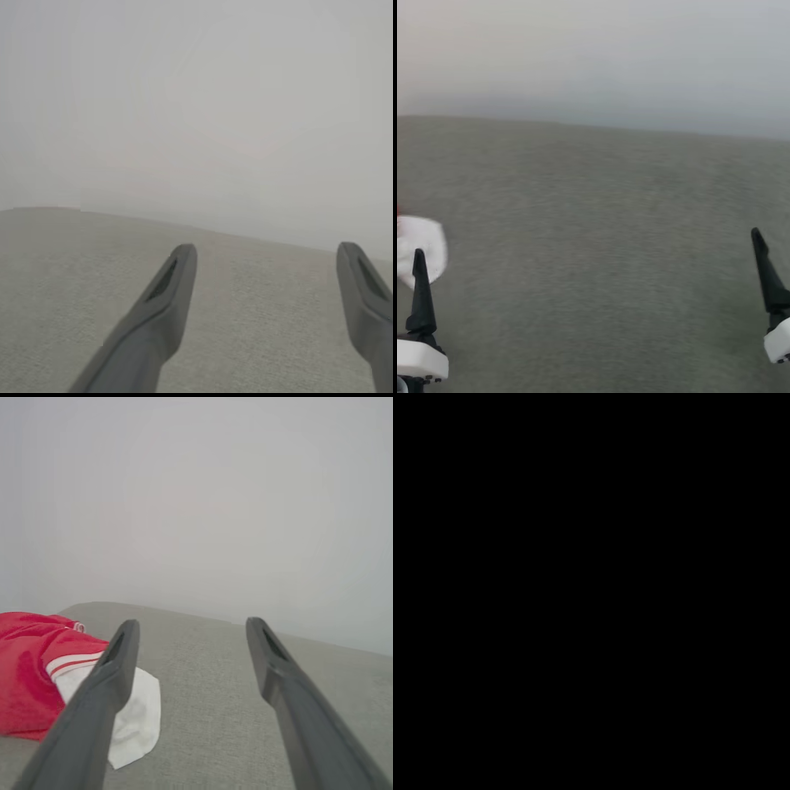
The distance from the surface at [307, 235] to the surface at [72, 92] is 51.9 centimetres.
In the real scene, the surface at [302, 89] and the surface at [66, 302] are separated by 42.7 centimetres, point to point.
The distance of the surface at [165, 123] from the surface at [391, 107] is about 38.3 centimetres.
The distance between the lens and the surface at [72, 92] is 71.3 centimetres.
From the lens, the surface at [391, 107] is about 47.5 centimetres away.
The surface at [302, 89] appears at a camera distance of 52.4 centimetres.
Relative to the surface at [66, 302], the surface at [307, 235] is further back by 21.7 centimetres.
